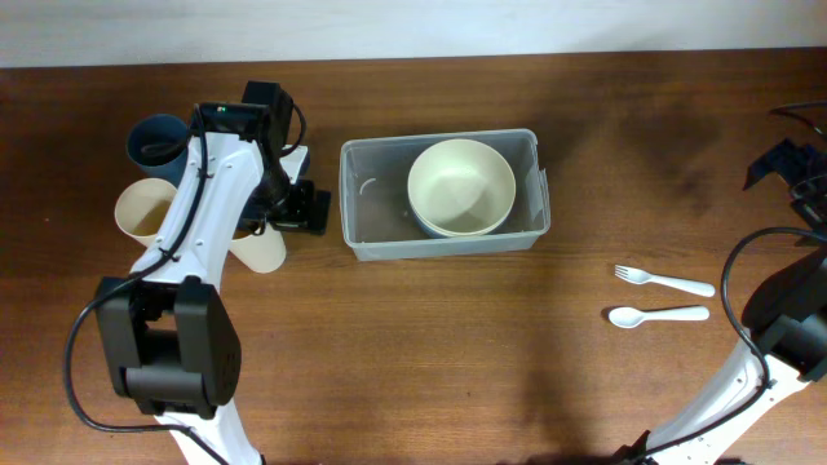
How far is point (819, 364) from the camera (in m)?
0.556
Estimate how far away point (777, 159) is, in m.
0.775
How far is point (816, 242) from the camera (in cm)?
75.8
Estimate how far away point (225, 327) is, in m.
0.498
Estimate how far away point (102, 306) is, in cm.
46.0
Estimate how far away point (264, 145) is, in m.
0.614
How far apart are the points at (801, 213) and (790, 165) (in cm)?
6.3
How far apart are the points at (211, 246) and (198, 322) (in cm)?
7.4
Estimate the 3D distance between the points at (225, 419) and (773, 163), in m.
0.737
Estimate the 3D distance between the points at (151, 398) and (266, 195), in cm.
27.8
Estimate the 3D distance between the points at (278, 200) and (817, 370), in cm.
59.8
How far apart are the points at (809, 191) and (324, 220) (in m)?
0.610
